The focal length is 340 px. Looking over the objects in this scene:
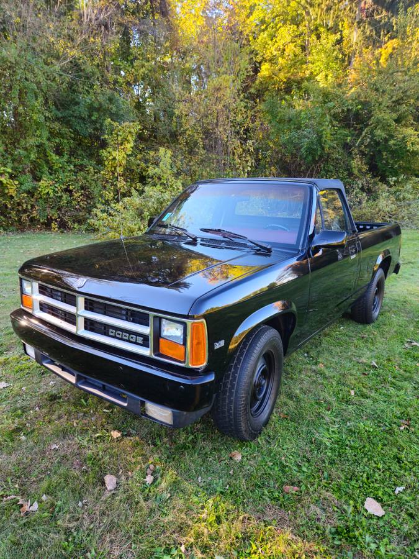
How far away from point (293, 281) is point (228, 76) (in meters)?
11.9

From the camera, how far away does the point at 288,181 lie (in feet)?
10.8

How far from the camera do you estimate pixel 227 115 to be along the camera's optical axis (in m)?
12.5

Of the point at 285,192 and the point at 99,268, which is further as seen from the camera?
the point at 285,192

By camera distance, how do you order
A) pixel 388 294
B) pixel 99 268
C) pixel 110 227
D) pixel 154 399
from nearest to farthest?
1. pixel 154 399
2. pixel 99 268
3. pixel 388 294
4. pixel 110 227

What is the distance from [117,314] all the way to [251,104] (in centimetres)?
1722

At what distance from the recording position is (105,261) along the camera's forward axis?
2.49m

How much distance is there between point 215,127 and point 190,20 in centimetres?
551

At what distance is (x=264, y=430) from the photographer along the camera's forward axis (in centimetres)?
262

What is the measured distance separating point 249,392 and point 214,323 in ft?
2.12

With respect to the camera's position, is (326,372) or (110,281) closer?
(110,281)

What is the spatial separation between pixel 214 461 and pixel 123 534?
2.32 feet

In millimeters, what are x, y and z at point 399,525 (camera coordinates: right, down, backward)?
(1061, 1371, -1912)

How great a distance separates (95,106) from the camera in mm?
12125

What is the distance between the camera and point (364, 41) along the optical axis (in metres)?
17.0

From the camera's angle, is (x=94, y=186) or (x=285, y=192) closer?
(x=285, y=192)

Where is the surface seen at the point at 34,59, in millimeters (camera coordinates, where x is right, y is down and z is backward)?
(-5268, -6604, -10305)

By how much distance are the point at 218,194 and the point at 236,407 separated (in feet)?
7.05

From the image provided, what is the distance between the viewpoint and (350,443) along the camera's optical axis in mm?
2516

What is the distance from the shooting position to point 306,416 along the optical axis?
9.20 feet

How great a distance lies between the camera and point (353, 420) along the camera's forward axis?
277cm

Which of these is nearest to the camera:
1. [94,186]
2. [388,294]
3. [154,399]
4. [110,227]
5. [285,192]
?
[154,399]

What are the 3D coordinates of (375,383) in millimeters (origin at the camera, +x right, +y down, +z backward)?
(1595, 1000, -3295)
